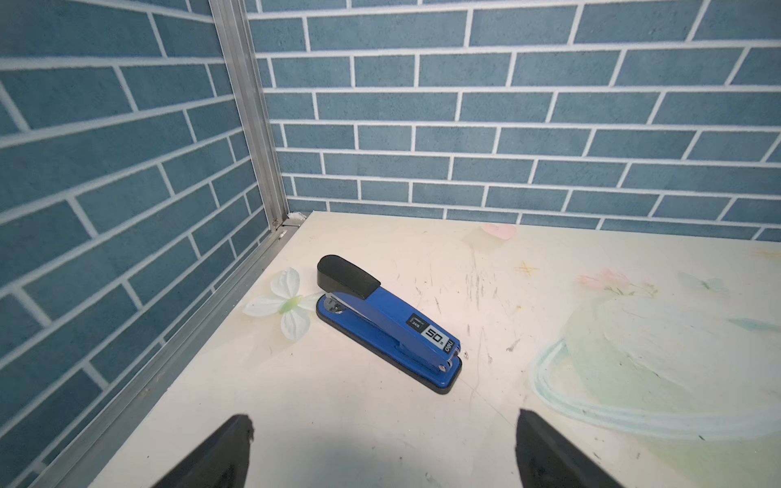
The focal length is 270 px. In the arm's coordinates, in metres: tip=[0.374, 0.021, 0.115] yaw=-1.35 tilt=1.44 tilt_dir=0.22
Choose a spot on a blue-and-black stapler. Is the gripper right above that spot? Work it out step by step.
Blue-and-black stapler: at (385, 326)
Spot straight below the gripper: below the image
Error right in the image ≈ 0.003 m
Error up in the image ≈ 0.111 m
Image right, in the arm's axes = (cos(yaw), sin(yaw)) = (cos(-1.35), sin(-1.35)) = (0.219, -0.976)
Image up, in the arm's axes = (-sin(yaw), cos(yaw)) = (0.976, 0.219)
Move = error right * image right + error up * image up = 0.003 * (0.219, -0.976) + 0.111 * (0.976, 0.219) = (0.109, 0.021) m
Goal = tip + move = (0.374, 0.021) + (0.109, 0.021) = (0.483, 0.042) m
Distance to move = sqrt(0.109^2 + 0.021^2) = 0.111 m
Lined up (within 0.02 m)? 0.111 >= 0.02, so no
